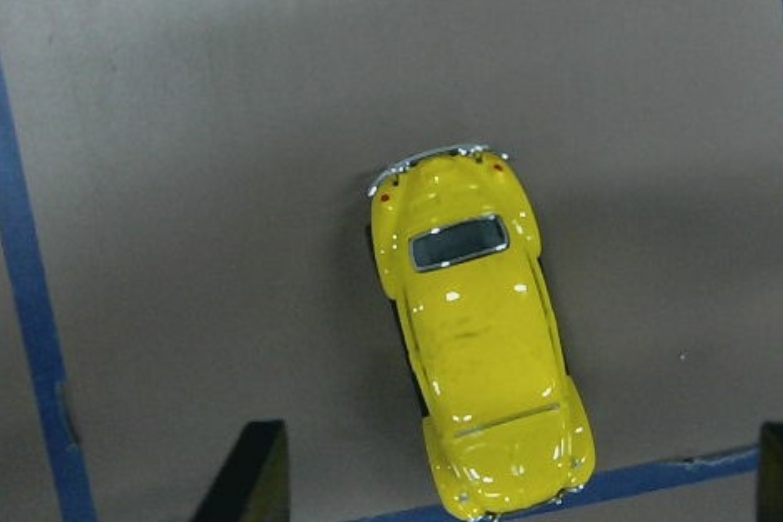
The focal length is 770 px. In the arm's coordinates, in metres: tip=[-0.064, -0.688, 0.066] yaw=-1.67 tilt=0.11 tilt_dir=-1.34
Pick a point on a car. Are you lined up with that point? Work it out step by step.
Car: pixel (478, 329)
Spot straight below the gripper: (487, 372)
Gap right in the image ≈ -0.002 m
Gap up in the image ≈ 0.012 m
Image right, in the arm's axes = (cos(yaw), sin(yaw)) = (cos(-1.67), sin(-1.67)) = (-0.099, -0.995)
Image up, in the arm's axes = (-sin(yaw), cos(yaw)) = (0.995, -0.099)
Move = gap right × image right + gap up × image up = -0.002 × (-0.099, -0.995) + 0.012 × (0.995, -0.099) = (0.012, 0.001) m
Goal = tip + move = (-0.064, -0.688) + (0.012, 0.001) = (-0.052, -0.687) m
Distance to move = √(0.012² + 0.001²) = 0.012 m
Lined up (within 0.02 m)? 0.012 < 0.02, so yes
